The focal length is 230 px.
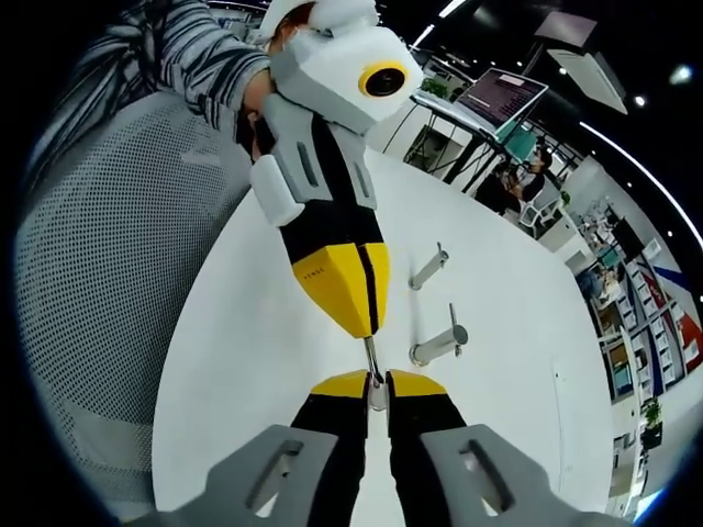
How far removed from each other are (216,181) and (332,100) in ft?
0.665

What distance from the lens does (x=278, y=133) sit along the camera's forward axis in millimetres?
86

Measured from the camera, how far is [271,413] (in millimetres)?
145

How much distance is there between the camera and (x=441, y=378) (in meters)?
0.223

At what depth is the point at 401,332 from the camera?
9.42 inches

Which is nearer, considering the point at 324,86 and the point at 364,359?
the point at 324,86

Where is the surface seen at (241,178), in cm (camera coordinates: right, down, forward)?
(-16.8, -12.1, 26.3)

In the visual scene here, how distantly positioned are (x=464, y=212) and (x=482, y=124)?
11.78 inches

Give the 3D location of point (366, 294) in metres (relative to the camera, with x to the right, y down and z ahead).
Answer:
(0.000, 0.012, 0.109)

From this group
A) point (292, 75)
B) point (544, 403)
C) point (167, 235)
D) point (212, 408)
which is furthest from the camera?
point (544, 403)

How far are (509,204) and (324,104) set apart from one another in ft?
7.791

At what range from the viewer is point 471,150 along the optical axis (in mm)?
693

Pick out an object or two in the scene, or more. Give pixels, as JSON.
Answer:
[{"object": "thin loose cotter pin", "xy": [370, 356]}]

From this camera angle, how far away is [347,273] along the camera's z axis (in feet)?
0.324

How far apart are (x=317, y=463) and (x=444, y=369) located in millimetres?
222

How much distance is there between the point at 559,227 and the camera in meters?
2.419

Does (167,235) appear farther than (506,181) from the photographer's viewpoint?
No

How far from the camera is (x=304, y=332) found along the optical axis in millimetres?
199
